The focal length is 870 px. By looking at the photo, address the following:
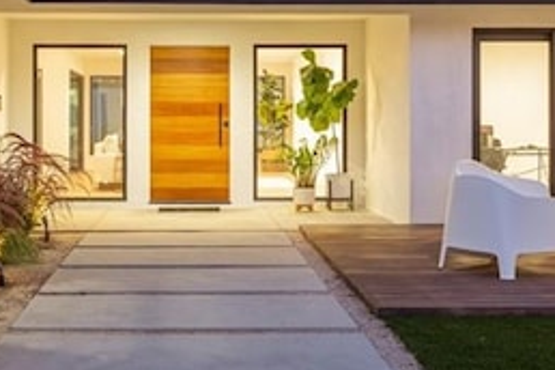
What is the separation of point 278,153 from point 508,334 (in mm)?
7315

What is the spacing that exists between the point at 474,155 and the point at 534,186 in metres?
1.89

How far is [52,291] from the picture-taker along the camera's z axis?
6.62m

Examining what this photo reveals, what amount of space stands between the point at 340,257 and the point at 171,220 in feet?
11.1

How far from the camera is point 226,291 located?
675cm

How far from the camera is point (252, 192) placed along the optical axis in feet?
40.5

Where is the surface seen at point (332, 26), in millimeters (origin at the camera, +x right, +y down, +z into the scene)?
(762, -2219, 12155)

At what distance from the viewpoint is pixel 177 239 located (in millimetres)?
9263

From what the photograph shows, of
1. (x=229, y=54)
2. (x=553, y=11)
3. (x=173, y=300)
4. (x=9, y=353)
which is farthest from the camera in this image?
(x=229, y=54)

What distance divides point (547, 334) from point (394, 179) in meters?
5.37

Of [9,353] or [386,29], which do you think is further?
[386,29]

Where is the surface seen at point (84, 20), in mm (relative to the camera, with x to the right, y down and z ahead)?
(-2680, -2284, 11788)

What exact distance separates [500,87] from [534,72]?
1.42 feet

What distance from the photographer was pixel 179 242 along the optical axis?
912cm

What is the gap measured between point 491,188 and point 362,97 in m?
5.43

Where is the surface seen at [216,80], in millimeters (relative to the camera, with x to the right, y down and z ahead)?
(-865, -1468, 12143)

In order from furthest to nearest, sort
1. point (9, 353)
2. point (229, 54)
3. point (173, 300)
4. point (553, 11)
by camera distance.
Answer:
1. point (229, 54)
2. point (553, 11)
3. point (173, 300)
4. point (9, 353)

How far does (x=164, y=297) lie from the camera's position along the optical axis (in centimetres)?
649

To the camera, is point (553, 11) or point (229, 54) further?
point (229, 54)

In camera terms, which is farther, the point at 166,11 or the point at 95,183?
the point at 95,183

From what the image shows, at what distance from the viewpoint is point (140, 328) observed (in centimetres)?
563

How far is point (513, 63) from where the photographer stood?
1036cm

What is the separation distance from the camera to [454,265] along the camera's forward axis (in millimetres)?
7651
